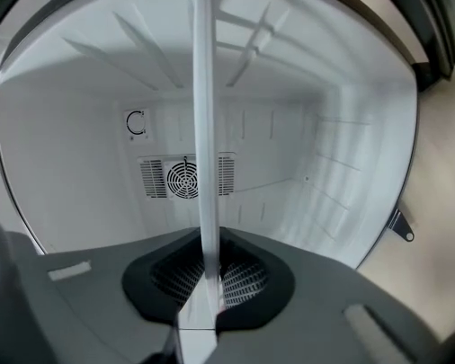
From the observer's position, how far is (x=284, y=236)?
1.179 feet

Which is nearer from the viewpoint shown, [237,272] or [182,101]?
[237,272]

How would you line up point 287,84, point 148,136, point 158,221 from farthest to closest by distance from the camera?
point 158,221 → point 148,136 → point 287,84

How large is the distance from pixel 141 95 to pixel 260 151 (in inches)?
10.10

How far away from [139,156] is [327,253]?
1.371 feet

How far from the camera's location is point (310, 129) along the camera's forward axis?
0.793 feet

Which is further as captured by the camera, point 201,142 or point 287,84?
point 287,84

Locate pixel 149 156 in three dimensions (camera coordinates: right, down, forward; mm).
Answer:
(-158, -49, 247)

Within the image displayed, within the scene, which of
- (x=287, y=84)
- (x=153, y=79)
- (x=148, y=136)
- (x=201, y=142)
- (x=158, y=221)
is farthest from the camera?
(x=158, y=221)

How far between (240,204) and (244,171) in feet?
0.282

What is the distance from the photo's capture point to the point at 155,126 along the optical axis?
0.223 m

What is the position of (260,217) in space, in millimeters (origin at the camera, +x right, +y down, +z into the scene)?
(89, 93, 354)

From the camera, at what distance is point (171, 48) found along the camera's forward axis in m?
0.082

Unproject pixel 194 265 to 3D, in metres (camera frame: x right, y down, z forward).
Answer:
(-0.024, 0.064, 0.094)

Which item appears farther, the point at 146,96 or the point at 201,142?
the point at 146,96

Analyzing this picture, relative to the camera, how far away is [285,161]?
295 millimetres

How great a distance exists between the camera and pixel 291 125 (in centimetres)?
26.1

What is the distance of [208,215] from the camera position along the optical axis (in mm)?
81

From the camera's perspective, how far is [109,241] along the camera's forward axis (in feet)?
0.639

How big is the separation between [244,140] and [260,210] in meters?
0.180

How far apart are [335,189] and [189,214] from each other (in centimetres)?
30.6

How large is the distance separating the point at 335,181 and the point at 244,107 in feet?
0.689

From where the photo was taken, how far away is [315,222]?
25.4 cm
